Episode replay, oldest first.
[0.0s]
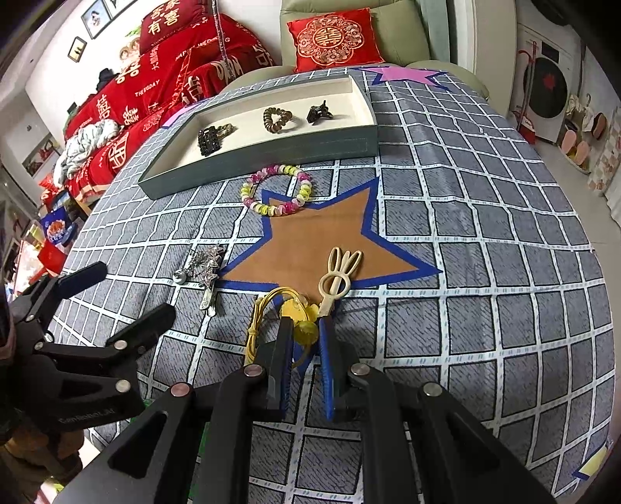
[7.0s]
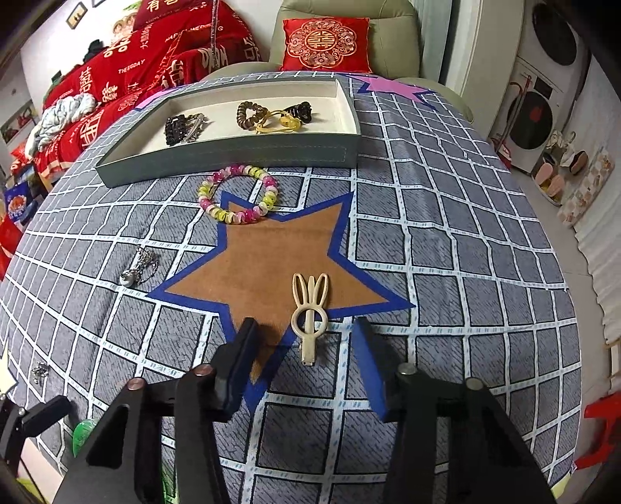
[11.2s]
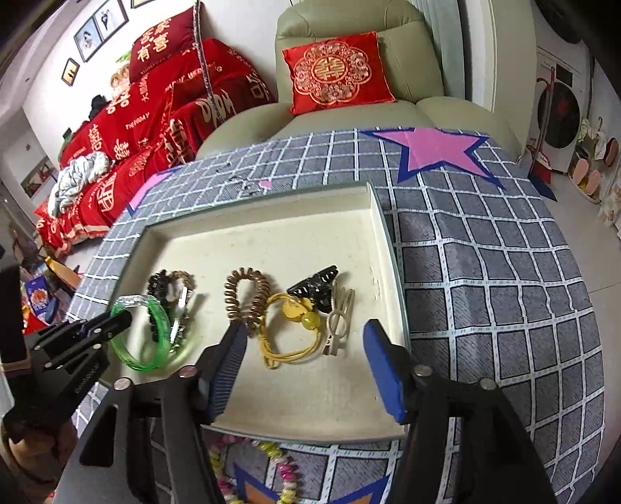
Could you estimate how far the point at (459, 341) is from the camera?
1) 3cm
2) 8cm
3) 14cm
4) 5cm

3

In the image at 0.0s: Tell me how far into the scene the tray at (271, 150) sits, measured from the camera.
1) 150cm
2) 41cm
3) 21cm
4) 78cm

3

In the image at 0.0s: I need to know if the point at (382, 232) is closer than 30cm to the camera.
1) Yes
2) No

1

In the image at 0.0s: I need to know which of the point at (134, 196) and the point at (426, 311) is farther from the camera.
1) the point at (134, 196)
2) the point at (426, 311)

1

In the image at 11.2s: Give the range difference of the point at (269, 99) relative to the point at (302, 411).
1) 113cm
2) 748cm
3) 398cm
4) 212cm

1

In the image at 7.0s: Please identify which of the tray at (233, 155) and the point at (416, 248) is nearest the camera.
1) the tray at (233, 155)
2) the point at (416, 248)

2

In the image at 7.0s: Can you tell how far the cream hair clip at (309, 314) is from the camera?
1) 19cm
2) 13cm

2

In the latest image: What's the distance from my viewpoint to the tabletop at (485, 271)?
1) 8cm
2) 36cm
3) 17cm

3

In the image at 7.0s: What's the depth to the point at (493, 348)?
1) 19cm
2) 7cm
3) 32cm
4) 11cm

4

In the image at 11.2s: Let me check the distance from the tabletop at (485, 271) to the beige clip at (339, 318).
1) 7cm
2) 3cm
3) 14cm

3

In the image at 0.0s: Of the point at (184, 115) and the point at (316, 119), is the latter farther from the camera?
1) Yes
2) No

2

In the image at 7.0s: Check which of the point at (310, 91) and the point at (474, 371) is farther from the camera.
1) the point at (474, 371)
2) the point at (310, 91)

2

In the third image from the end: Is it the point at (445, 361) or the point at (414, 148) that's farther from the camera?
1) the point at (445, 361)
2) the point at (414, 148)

2

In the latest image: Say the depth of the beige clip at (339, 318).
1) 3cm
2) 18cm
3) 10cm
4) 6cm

2

